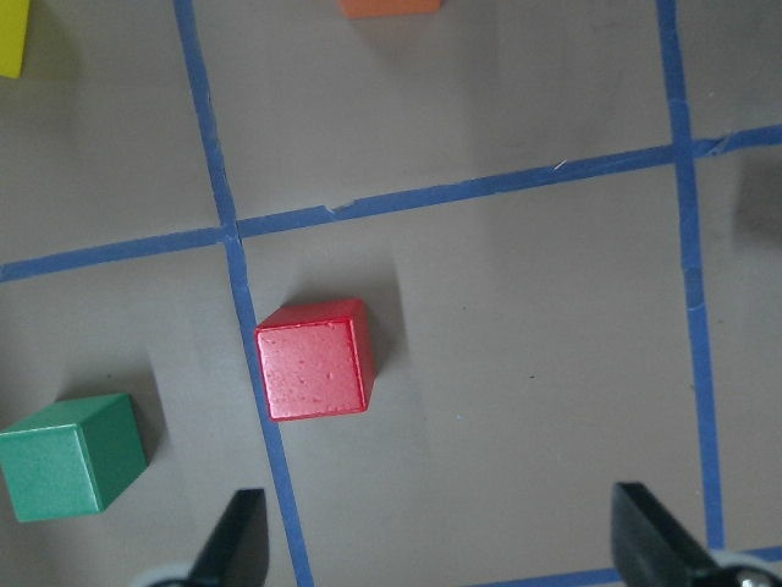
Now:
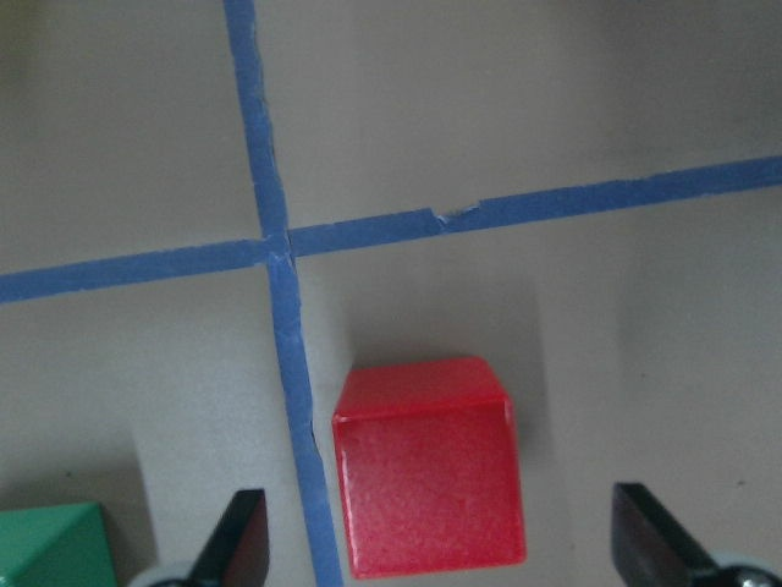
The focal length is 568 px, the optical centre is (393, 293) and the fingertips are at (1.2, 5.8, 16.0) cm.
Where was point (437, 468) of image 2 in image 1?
[315, 357]
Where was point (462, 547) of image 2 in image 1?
[330, 401]
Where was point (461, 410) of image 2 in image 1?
[327, 323]
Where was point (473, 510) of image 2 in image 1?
[335, 380]
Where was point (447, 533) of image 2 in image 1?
[322, 394]
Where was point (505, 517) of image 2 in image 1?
[354, 384]
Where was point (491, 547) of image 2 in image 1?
[347, 401]
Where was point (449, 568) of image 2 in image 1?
[324, 414]
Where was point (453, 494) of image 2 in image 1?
[324, 371]
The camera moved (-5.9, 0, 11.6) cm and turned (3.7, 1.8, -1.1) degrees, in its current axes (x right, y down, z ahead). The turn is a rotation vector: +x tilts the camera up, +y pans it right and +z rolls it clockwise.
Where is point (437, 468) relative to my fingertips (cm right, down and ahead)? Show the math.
Same point in image 1: (315, 357)
Lens distortion: small
With the camera's turn undone = (315, 357) rotated by (-3.7, -1.8, 1.1) degrees = (294, 393)
Shift in x = 294 - 437 = -143 px
Pixels from centre = 294 - 393 = -99 px
Depth = (focal length * move right - pixels from centre * move ahead) / shift = (568 * (-5.9) - (-99) * 11.6) / (-143) = (-3351.2 - (-1148.4)) / (-143) = -2202.8 / (-143) = 15.4 cm
Right of the camera = (x - centre x) * depth / focal length = (437 - 393) * 15.4 / 568 = 1.2 cm
Down from the camera = (y - centre y) * depth / focal length = (468 - 293) * 15.4 / 568 = 4.7 cm
From the fingertips = (right, down, depth) - fingertips = (1.2, 4.7, 15.4) - (1.2, 5.8, 16.0) = (0.0, -1.1, -0.6) cm
Between the fingers? maybe
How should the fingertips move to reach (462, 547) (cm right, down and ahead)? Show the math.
Same point in image 1: (330, 401)
Lens distortion: small
With the camera's turn undone = (330, 401) rotated by (-3.7, -1.8, 1.1) degrees = (308, 439)
Shift in x = 308 - 462 = -154 px
Pixels from centre = 308 - 393 = -85 px
Depth = (focal length * move right - pixels from centre * move ahead) / shift = (568 * (-5.9) - (-85) * 11.6) / (-154) = (-3351.2 - (-986)) / (-154) = -2365.2 / (-154) = 15.4 cm
Right of the camera = (x - centre x) * depth / focal length = (462 - 393) * 15.4 / 568 = 1.9 cm
Down from the camera = (y - centre y) * depth / focal length = (547 - 293) * 15.4 / 568 = 6.9 cm
From the fingertips = (right, down, depth) - fingertips = (1.9, 6.9, 15.4) - (1.2, 5.8, 16.0) = (0.7, 1.1, -0.6) cm
Between the fingers? yes
